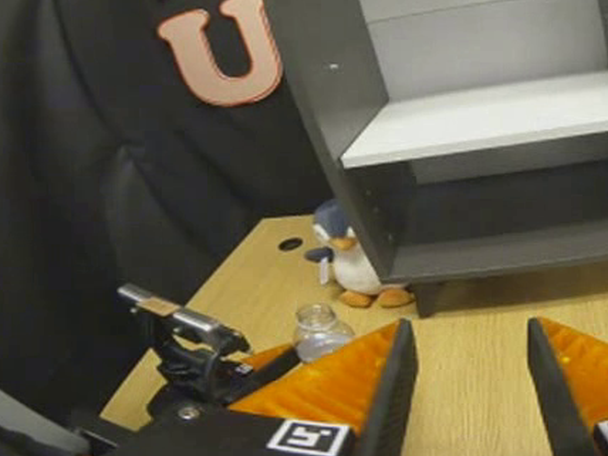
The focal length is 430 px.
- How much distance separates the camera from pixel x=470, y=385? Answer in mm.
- Roughly 475 mm
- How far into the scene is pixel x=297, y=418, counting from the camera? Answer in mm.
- Roughly 97 mm
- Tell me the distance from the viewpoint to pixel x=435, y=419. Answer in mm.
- Roughly 467 mm
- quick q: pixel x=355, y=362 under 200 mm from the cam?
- Yes
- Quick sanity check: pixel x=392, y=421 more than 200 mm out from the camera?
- No
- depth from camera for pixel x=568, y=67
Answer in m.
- Roughly 0.592 m
